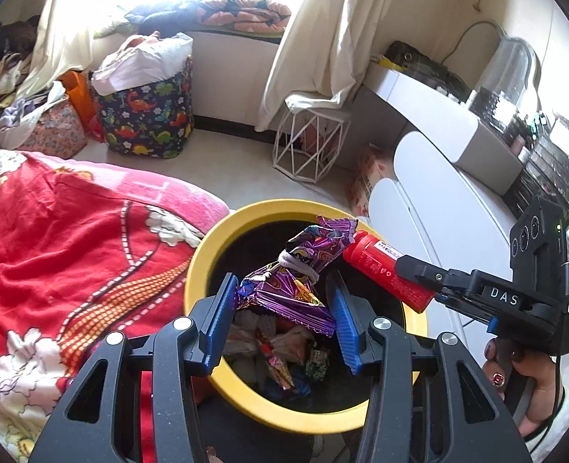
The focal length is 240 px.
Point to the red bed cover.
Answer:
[62, 255]

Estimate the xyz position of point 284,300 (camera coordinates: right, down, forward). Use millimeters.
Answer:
(0, 33, 109)

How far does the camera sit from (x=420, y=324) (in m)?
0.23

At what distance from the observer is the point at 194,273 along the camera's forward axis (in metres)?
0.20

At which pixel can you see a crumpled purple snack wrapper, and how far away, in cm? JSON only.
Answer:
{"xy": [298, 276], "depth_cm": 11.5}

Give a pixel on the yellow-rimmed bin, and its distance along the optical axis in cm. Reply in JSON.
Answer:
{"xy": [200, 263], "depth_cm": 20.6}

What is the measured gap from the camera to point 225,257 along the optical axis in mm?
245

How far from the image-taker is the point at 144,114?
82.2 centimetres

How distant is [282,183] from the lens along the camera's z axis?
1214mm

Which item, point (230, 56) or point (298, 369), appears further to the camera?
point (230, 56)

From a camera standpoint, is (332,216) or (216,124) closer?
(332,216)

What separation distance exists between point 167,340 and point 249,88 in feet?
4.60

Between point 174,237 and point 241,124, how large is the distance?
4.272 feet

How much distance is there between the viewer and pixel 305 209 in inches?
12.04

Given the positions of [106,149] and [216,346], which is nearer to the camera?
[216,346]

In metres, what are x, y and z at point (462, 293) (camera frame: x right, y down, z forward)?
(0.118, 0.042, 0.120)

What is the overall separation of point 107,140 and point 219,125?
0.70 metres

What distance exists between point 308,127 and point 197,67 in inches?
29.32

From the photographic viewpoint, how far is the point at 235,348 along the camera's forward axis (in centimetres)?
33.2

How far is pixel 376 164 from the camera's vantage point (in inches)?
40.56
